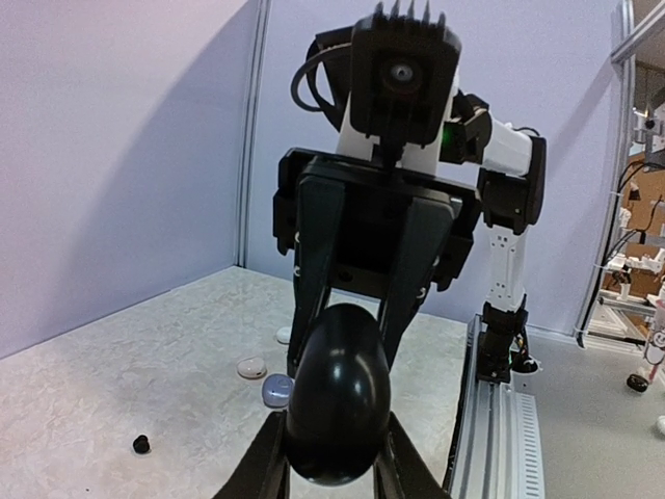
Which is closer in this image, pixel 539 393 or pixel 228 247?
pixel 539 393

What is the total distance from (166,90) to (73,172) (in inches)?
11.75

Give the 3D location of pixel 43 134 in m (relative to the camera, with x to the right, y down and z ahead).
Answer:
(-0.512, -0.196, 0.467)

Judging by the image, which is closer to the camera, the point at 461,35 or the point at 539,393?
the point at 539,393

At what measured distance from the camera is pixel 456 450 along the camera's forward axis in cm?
41.8

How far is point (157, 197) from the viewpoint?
2.526ft

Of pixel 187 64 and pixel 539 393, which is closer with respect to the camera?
pixel 539 393

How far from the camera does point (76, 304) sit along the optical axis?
23.44 inches

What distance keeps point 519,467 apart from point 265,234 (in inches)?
36.25

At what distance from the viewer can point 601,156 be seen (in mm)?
663

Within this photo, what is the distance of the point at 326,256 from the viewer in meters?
0.134

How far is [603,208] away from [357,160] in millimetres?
836

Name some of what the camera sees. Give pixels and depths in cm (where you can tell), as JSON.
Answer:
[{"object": "table", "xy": [104, 353], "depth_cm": 52.5}, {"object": "beige case", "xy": [250, 365], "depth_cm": 55.4}, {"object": "white case", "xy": [283, 335]}, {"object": "black earbud", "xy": [140, 445], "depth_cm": 34.8}, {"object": "black case", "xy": [338, 400], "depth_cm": 7.1}, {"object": "blue-grey case", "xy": [277, 391], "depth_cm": 48.6}]

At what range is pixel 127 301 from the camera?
0.728 m

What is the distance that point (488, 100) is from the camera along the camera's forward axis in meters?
0.753

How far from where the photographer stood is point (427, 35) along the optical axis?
93 millimetres

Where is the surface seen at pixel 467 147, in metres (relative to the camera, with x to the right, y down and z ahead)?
(0.107, -0.076, 0.255)

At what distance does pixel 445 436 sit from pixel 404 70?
0.493 m
